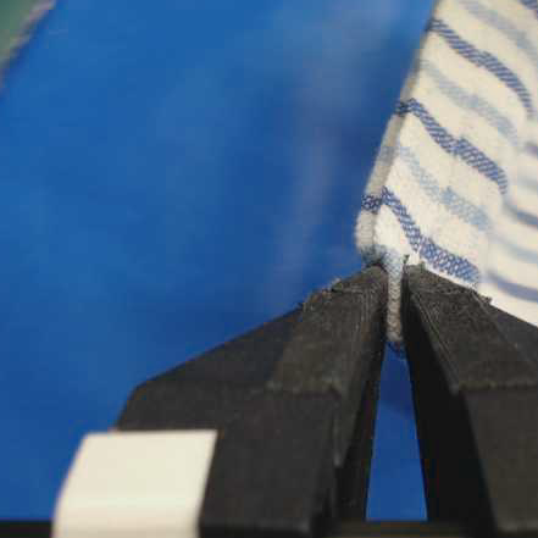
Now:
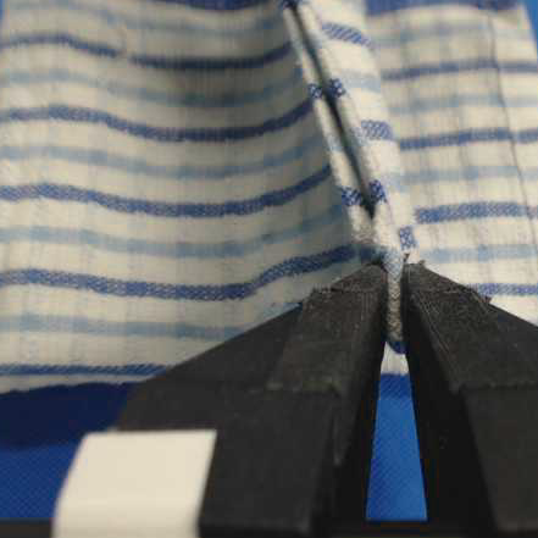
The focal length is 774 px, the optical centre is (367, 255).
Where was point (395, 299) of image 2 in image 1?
moved
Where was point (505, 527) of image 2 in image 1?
on the gripper
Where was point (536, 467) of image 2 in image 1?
on the gripper
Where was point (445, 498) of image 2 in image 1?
on the gripper
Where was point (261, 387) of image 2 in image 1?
on the gripper
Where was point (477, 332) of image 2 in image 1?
on the gripper
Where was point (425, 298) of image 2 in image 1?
on the gripper
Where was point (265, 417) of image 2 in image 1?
on the gripper
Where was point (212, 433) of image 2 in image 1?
on the gripper
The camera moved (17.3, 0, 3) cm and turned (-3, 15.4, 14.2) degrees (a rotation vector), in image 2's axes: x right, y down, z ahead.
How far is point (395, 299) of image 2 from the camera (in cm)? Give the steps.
Same point in image 1: it moved, so can't triangulate
Depth by eye ≈ 15.3 cm
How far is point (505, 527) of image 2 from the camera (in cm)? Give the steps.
Same point in image 1: it moves with the camera, so can't triangulate
Depth by eye ≈ 7.5 cm
